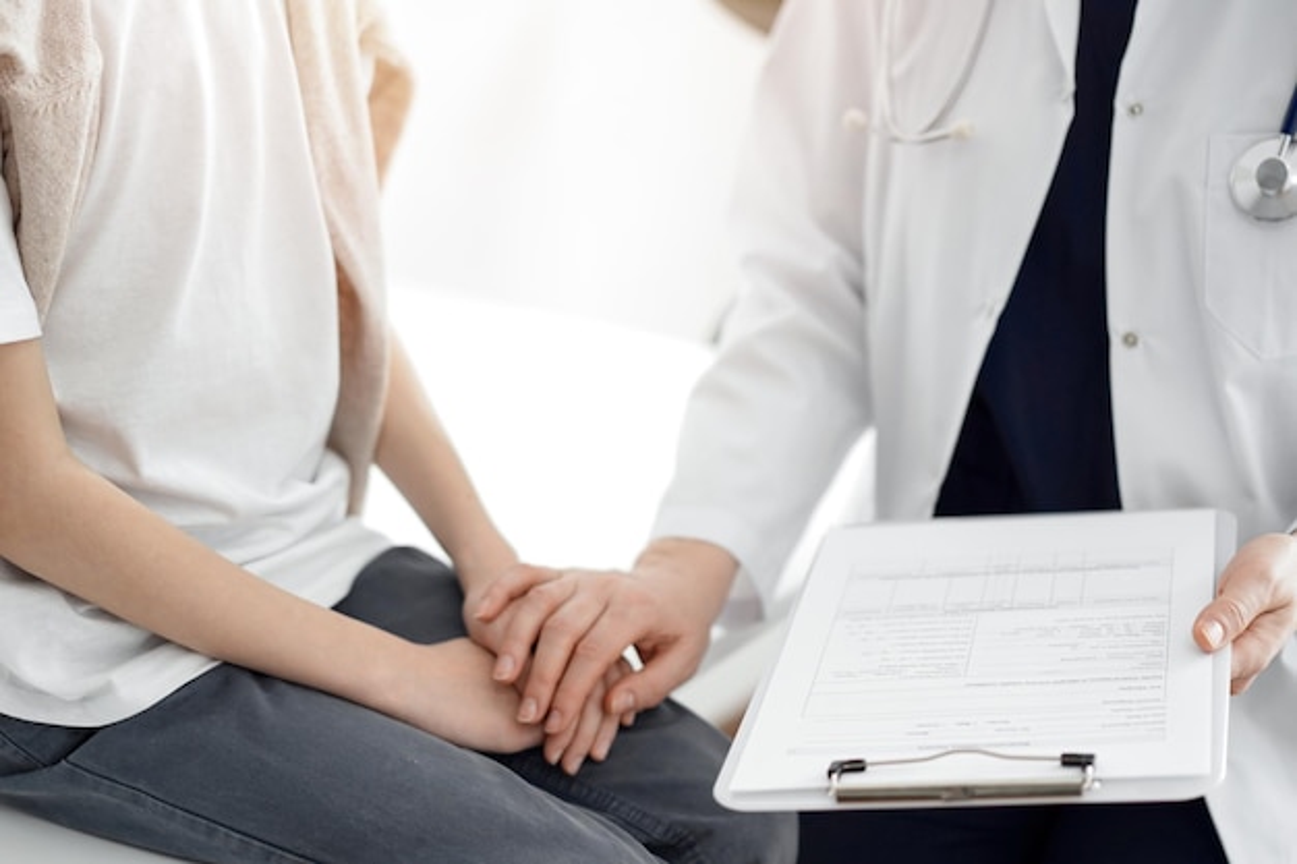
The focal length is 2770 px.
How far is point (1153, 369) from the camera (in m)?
1.452
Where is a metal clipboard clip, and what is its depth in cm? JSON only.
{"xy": [964, 788], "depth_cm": 120.2}
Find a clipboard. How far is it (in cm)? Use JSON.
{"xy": [995, 668], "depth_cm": 128.7}
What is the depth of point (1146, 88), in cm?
144.6
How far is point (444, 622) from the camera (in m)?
1.454
